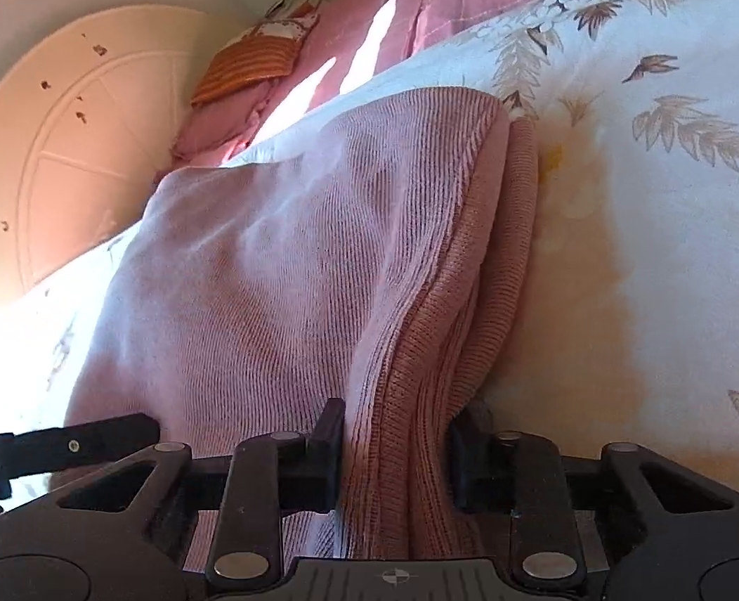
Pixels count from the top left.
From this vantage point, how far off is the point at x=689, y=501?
2.7 inches

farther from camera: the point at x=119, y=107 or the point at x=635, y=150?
the point at x=119, y=107

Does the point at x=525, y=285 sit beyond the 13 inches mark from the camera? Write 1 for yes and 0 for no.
0

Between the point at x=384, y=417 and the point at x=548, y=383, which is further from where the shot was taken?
the point at x=548, y=383

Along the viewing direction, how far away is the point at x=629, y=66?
6.8 inches

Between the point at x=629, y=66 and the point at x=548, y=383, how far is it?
5.1 inches

